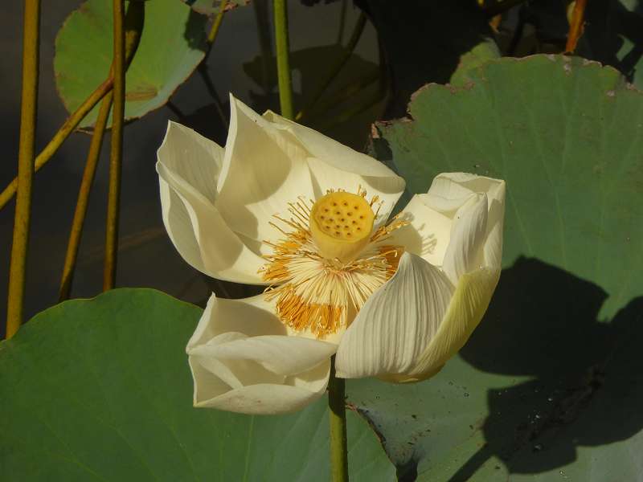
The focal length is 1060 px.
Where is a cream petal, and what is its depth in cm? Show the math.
Position in the image: (198, 207)
Edge pixels: (169, 124), (228, 279)
Size in the image = √((228 − 169)² + (279 − 124)²) = 166 px
Real size ≈ 9.5 cm
Depth = focal length × real size ÷ size in the image = 1060 × 9.5 ÷ 166 = 60.7 cm
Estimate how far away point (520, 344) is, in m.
0.661
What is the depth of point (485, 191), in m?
0.579
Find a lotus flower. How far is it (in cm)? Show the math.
Position in the image: (323, 262)
Edge pixels: (166, 226), (489, 298)
Size in the image = √((489 − 166)² + (298 − 226)²) = 331 px
Real size ≈ 18.6 cm
Depth = focal length × real size ÷ size in the image = 1060 × 18.6 ÷ 331 = 59.6 cm
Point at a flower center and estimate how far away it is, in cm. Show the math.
Position in the image: (329, 260)
Edge pixels: (287, 324), (375, 196)
Size in the image = √((375 − 287)² + (324 − 196)²) = 155 px
Real size ≈ 8.9 cm
Depth = focal length × real size ÷ size in the image = 1060 × 8.9 ÷ 155 = 60.9 cm
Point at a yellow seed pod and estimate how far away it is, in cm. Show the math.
Position in the image: (341, 225)
Edge pixels: (338, 259), (344, 192)
Size in the image = √((344 − 338)² + (259 − 192)²) = 67 px
Real size ≈ 3.7 cm
Depth = focal length × real size ÷ size in the image = 1060 × 3.7 ÷ 67 = 58.5 cm
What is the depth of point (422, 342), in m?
0.535
